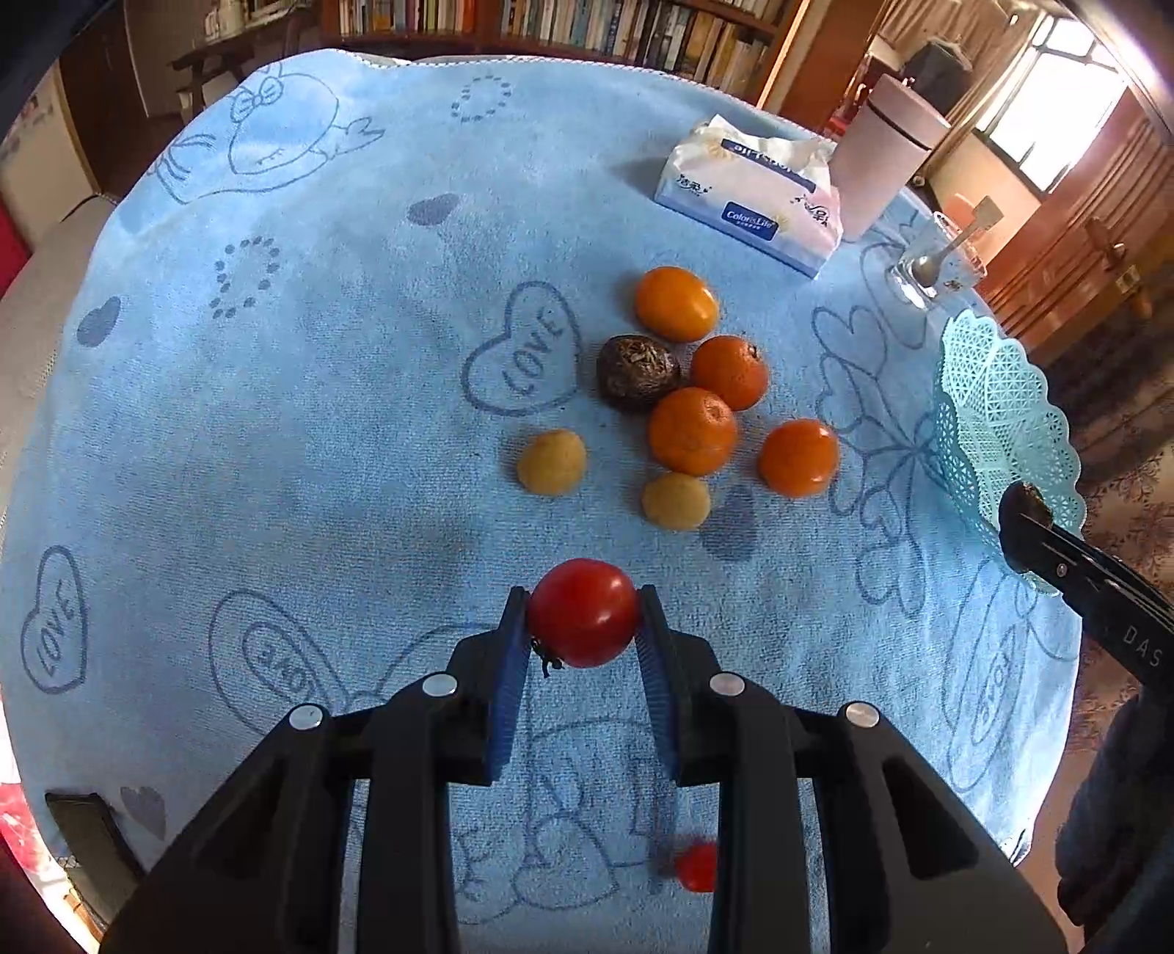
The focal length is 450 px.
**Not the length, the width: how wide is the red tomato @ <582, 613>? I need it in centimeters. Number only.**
2.8

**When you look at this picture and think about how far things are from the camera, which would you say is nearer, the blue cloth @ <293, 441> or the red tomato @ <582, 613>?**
red tomato

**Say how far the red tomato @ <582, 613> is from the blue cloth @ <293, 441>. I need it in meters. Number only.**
0.160

